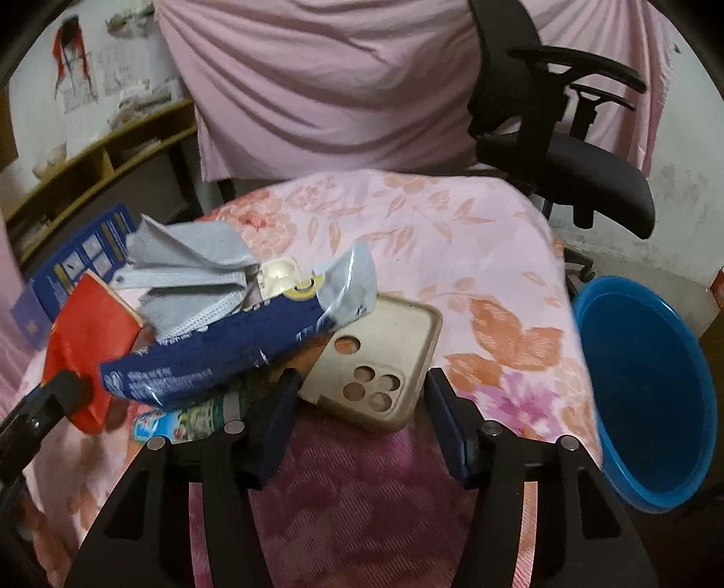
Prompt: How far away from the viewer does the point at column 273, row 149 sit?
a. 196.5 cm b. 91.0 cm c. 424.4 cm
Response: b

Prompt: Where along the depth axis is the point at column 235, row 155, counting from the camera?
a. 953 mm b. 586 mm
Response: a

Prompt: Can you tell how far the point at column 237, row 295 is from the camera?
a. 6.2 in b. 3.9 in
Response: a

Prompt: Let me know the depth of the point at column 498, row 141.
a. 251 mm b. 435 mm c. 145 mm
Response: b

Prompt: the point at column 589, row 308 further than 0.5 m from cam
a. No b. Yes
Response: a

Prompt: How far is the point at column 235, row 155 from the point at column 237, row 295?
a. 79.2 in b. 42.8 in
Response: b

